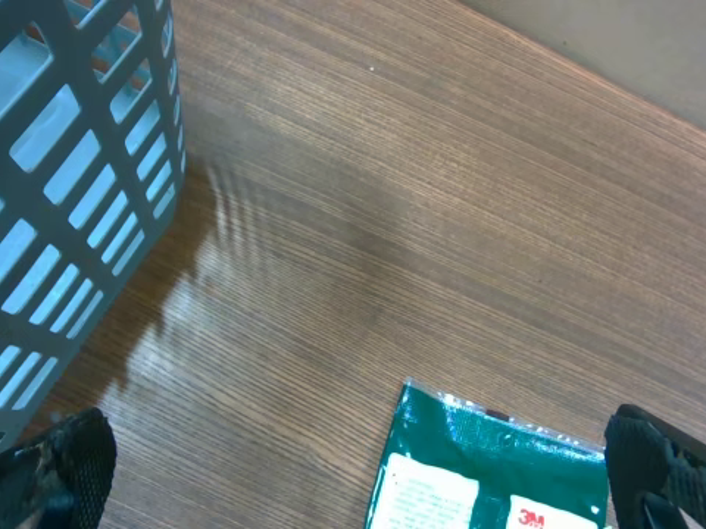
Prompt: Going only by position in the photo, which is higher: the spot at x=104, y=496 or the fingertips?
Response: In the photo, the fingertips appear higher than the spot at x=104, y=496.

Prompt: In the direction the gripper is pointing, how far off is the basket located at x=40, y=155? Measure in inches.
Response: 2.9 inches from the fingertips.

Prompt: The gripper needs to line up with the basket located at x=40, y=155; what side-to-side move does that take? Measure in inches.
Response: Should be 3.9 inches to the left.

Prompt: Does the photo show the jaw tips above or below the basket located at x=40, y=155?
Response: In the photo, the jaw tips are below the basket located at x=40, y=155.

